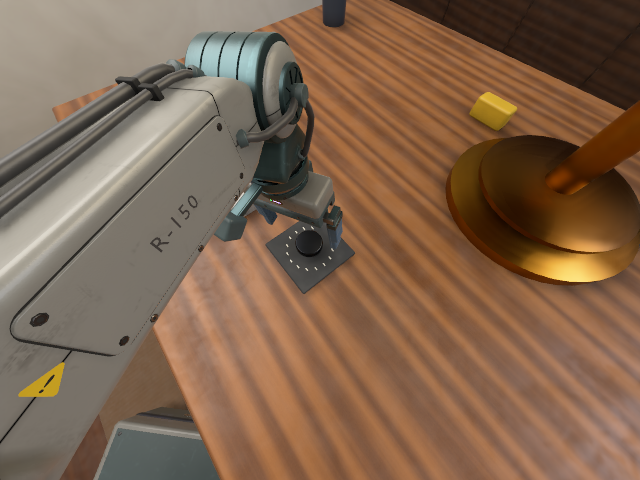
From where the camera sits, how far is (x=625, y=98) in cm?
125.9

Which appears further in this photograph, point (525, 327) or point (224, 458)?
point (525, 327)

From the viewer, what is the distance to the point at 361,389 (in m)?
0.363

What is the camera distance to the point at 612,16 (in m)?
1.149

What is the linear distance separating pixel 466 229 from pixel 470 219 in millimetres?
21

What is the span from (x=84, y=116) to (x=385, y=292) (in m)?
0.424

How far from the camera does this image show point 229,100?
0.130 meters

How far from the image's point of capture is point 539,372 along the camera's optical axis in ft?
1.217

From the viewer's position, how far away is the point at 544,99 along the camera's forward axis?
0.666 m

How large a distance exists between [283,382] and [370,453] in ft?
0.509

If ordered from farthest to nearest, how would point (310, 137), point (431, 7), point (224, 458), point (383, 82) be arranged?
point (431, 7) > point (383, 82) > point (224, 458) > point (310, 137)

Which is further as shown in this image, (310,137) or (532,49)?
(532,49)

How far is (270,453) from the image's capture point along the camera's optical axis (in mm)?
330

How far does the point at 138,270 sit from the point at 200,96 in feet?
0.290

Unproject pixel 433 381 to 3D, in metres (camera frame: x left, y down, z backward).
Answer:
(-0.179, 0.223, -0.367)

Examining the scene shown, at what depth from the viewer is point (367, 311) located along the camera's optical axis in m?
0.414

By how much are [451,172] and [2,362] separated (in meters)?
0.627

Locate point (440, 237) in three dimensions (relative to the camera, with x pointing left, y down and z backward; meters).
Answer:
(-0.247, -0.005, -0.477)

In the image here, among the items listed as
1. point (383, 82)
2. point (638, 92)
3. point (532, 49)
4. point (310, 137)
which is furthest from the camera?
point (532, 49)

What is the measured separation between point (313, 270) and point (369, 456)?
0.284 m

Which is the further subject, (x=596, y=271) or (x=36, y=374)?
(x=596, y=271)

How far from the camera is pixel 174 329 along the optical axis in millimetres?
404

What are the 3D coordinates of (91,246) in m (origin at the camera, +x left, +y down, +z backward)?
(0.080, 0.002, -0.081)
